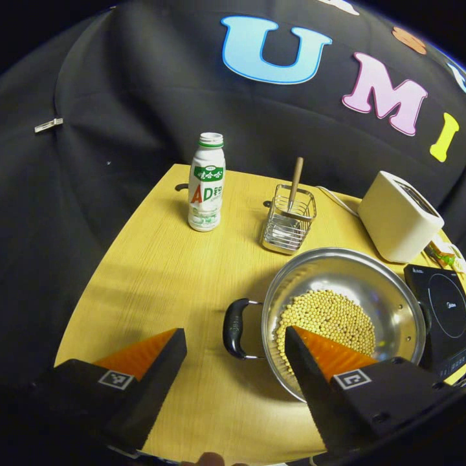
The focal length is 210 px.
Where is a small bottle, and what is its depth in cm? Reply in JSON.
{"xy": [208, 160], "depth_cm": 29.7}
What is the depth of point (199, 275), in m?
0.313
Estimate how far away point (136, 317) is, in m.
0.238
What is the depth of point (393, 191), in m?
0.379
